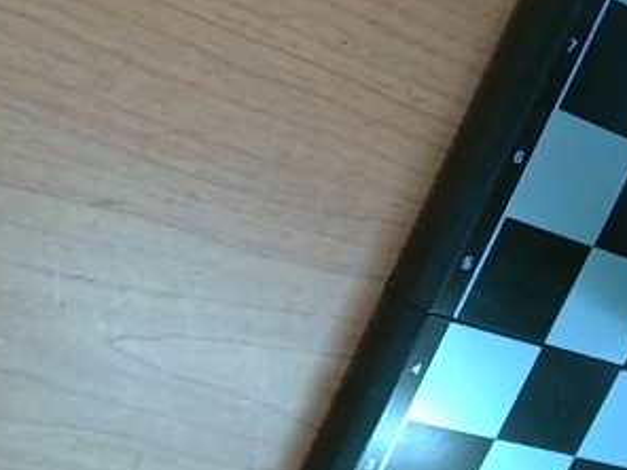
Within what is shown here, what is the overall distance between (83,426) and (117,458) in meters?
0.014

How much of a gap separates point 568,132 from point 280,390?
0.109m

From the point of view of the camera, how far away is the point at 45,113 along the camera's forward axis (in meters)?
0.193

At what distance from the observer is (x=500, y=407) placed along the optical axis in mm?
250

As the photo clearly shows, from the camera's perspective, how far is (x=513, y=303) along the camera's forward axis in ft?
0.778

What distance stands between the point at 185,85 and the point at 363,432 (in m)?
0.110

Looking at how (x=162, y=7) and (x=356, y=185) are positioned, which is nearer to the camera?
(x=162, y=7)

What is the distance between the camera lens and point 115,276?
0.705 ft

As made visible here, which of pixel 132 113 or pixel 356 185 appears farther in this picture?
pixel 356 185

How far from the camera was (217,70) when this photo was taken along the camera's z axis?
20.2cm

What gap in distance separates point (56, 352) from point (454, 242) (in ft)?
0.356

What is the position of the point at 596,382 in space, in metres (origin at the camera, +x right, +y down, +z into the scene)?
(0.086, 0.044, 0.258)

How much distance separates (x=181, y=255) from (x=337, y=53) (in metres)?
0.066

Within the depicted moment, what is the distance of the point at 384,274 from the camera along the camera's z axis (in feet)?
0.785

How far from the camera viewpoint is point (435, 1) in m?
0.212

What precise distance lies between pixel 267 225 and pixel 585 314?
9.8cm

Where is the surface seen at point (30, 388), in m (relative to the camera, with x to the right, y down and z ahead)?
(-0.074, 0.040, 0.220)

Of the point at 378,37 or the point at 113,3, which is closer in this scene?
the point at 113,3

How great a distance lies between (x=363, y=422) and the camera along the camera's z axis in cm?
24.0

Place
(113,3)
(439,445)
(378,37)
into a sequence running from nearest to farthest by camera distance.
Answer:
(113,3) → (378,37) → (439,445)

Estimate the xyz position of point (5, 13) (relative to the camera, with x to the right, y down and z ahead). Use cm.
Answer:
(-7.0, -5.0, 18.2)

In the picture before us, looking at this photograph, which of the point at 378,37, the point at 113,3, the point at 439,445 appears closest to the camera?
the point at 113,3

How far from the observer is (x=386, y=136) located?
0.731 feet
